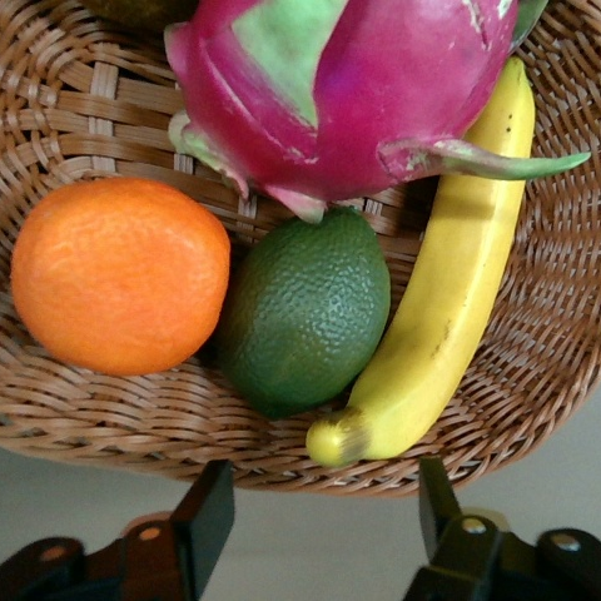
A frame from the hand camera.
To widen the gap between the magenta dragon fruit located at (343, 87) and the yellow banana by nudging only the yellow banana, which side of the yellow banana do you touch, left or right, in the camera's view?
left
Is it wrong to say that the magenta dragon fruit located at (343, 87) sits right of the yellow banana from the camera's point of view?
yes
After mirroring the image left-to-right, is the woven basket located at (66, 114) on the right or left side?
right
After turning the picture upside down, would the dark green fruit located at (306, 312) end up nearer the top edge than the magenta dragon fruit located at (343, 87)?
yes
If a lamp at the camera lit two equally pale objects, which would get more light, the magenta dragon fruit located at (343, 87) or the yellow banana?
the magenta dragon fruit
In pixel coordinates where y counts downward from the top row, which of the yellow banana or the magenta dragon fruit located at (343, 87) has the smaller y value?
the magenta dragon fruit
